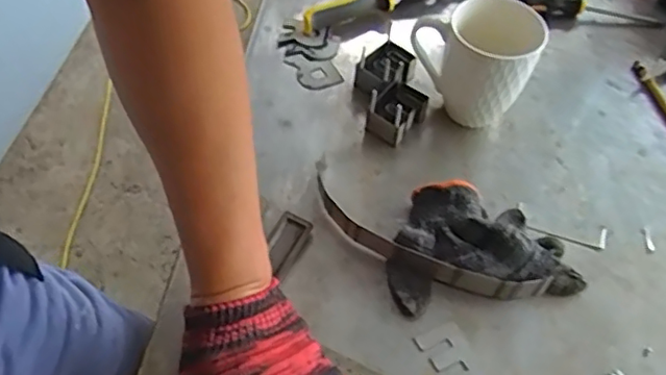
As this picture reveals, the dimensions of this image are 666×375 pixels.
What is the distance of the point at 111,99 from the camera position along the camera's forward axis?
5.242 ft

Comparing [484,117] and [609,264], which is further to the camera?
[484,117]

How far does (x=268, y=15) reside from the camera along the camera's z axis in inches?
27.15

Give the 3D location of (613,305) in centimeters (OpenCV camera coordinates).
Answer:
(23.4, 9.9, 50.7)

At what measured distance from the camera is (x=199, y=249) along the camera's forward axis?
41.5 cm

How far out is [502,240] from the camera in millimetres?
499

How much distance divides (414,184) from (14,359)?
0.349 m

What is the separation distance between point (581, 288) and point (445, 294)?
11.4 cm

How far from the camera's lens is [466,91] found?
0.574 metres

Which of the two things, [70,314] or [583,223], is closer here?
[70,314]

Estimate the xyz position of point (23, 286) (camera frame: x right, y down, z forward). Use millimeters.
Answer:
(-231, 74, 457)

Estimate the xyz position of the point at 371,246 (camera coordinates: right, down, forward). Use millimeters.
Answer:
(33, 50, 518)

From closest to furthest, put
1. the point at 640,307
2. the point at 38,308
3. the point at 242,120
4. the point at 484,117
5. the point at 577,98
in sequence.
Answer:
the point at 242,120 → the point at 38,308 → the point at 640,307 → the point at 484,117 → the point at 577,98

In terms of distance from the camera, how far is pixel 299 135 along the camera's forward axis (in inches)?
23.49

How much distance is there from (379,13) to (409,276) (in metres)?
0.324

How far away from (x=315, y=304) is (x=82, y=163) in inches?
46.10

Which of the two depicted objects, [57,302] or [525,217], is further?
[525,217]

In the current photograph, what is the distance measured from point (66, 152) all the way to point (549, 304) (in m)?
1.315

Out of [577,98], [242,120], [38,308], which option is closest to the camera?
[242,120]

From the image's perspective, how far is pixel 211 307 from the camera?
0.420 meters

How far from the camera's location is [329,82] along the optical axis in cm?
64.2

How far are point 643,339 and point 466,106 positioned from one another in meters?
0.255

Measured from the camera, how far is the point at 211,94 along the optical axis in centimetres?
38.3
